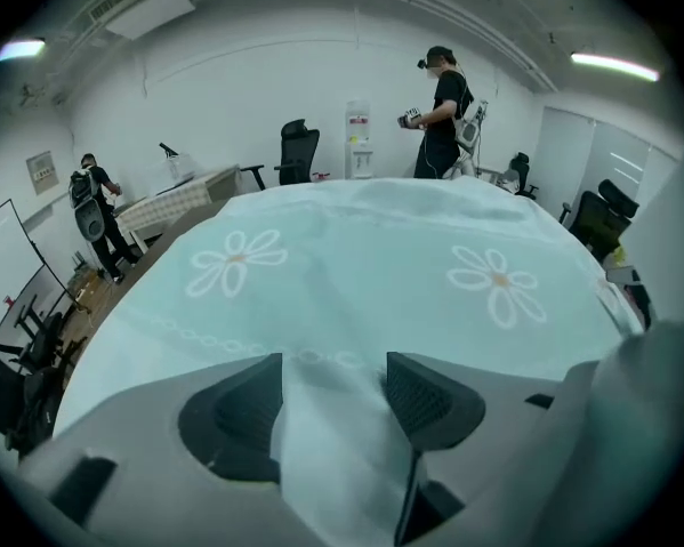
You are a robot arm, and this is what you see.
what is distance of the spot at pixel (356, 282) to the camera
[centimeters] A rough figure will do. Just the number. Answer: 19
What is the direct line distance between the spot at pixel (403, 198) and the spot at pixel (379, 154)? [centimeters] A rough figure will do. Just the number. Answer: 220
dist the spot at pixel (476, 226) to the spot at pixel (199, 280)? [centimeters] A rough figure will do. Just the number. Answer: 47
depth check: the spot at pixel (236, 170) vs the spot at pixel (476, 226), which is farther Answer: spot at pixel (236, 170)
